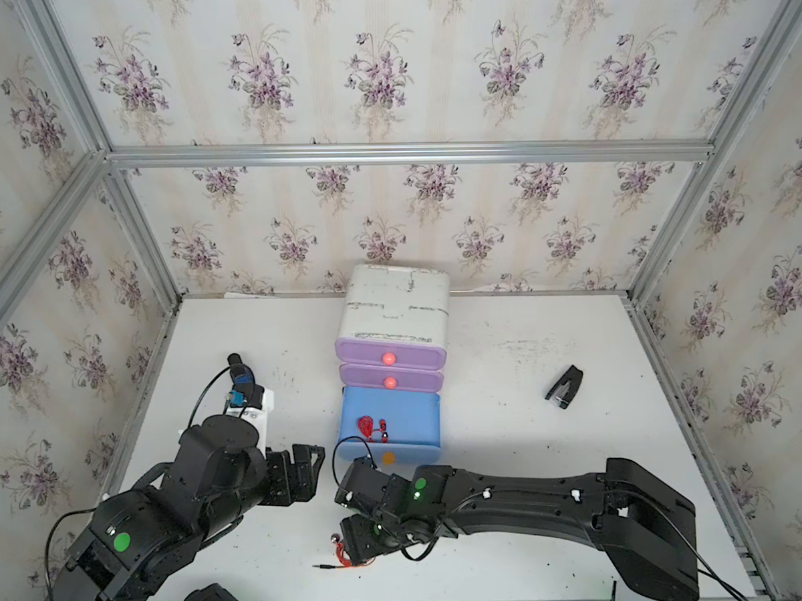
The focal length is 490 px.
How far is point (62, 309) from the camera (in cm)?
87.1
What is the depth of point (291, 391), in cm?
105.6
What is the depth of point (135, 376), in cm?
110.4
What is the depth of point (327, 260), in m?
1.190
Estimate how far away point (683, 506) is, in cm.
49.1
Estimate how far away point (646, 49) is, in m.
0.856
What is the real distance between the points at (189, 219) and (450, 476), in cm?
84.9
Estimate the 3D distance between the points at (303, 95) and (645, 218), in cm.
78.4
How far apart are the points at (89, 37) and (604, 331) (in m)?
1.191
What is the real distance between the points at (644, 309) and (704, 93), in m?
0.532
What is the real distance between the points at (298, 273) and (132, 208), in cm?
38.4
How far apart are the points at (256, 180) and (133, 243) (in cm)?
32.1
